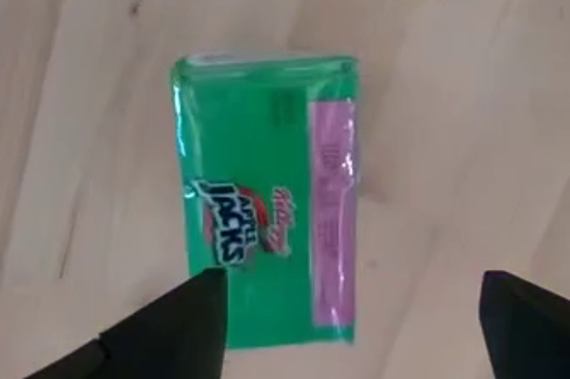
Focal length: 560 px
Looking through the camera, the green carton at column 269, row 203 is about 4.9 inches away.
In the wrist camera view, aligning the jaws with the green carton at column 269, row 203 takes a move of 0.8 inches left and 0.4 inches up.
